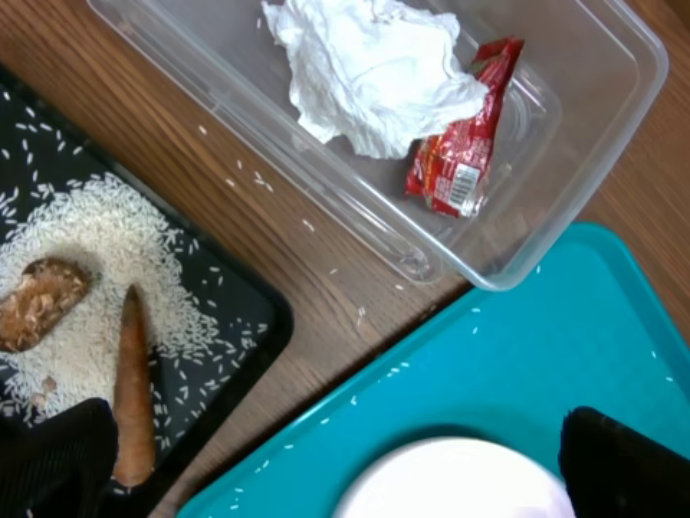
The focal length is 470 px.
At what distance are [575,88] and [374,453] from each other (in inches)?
11.89

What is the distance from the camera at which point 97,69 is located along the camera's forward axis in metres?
0.311

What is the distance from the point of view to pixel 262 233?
0.331m

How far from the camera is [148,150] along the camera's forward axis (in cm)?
31.7

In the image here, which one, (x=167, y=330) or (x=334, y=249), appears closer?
(x=167, y=330)

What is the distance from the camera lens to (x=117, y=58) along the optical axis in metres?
0.314

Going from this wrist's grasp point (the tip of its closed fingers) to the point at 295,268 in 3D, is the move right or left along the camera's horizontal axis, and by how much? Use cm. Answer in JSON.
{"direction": "left", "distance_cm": 3.4}

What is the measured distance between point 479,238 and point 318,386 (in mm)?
163

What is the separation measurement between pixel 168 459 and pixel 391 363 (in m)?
0.167

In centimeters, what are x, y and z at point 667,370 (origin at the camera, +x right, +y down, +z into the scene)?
(27.0, 9.3, 38.9)

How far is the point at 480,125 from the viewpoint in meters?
0.330

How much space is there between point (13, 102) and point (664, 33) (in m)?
0.510

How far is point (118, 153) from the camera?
12.32 inches

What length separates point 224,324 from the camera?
0.322 metres

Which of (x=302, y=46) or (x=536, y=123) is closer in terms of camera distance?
(x=302, y=46)

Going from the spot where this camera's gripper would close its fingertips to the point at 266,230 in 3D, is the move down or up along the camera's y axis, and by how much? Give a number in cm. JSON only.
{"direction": "up", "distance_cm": 5.4}

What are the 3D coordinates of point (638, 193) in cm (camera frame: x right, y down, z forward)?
(24.8, -5.5, 39.3)

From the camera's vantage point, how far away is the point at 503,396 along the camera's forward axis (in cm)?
36.2

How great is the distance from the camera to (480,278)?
0.817 ft

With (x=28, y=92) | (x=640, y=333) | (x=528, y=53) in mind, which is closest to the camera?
(x=28, y=92)

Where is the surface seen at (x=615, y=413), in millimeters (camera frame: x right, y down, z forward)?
(222, 127, 380)

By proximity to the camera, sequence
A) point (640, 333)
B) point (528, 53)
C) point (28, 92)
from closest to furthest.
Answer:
point (28, 92), point (528, 53), point (640, 333)

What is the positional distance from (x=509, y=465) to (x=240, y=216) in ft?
0.878

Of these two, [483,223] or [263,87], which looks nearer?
[263,87]

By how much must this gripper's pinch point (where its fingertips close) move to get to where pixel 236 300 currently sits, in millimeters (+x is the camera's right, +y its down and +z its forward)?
(-74, -6, 229)

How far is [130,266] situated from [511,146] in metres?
0.294

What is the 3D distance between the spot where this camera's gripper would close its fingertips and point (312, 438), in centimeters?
25.7
